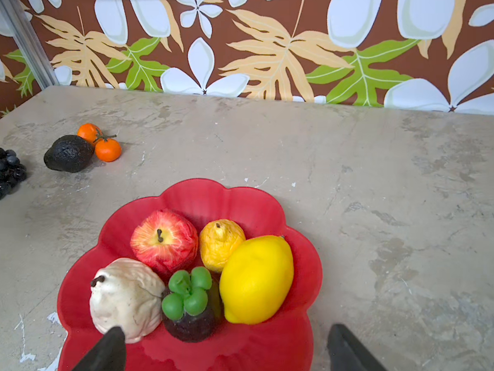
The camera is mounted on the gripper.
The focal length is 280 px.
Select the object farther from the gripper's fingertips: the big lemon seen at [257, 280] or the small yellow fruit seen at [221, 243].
The small yellow fruit
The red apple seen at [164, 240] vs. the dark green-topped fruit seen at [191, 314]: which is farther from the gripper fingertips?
The red apple
